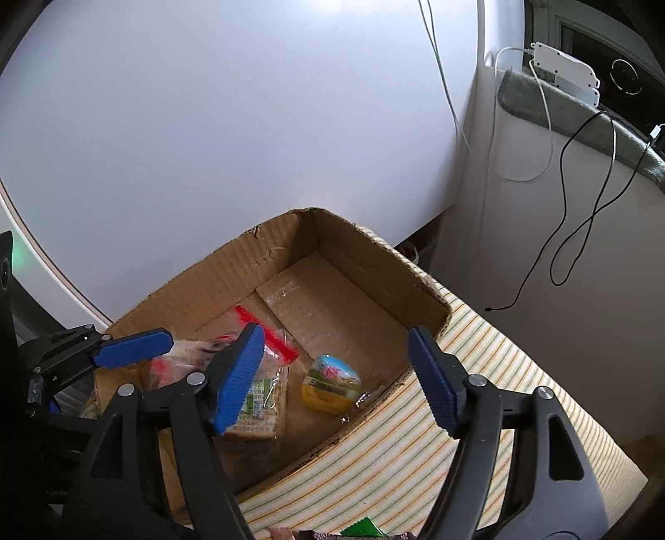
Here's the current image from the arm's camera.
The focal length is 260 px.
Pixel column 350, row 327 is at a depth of 0.21 m.
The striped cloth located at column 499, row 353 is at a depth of 0.18 m.
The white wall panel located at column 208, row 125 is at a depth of 0.16 m.
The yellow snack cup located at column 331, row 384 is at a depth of 0.16 m.
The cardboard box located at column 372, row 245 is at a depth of 0.20 m.
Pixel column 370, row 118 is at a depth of 0.25 m.
